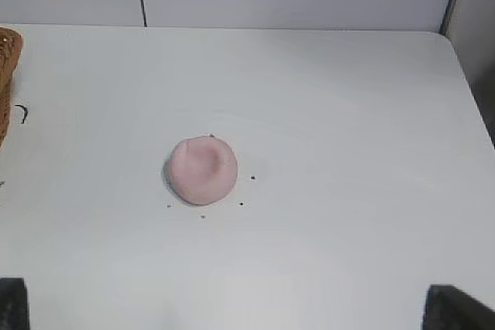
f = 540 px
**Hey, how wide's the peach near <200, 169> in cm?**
Approximately 6.9 cm.

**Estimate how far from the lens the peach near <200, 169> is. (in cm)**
50.0 cm, roughly.

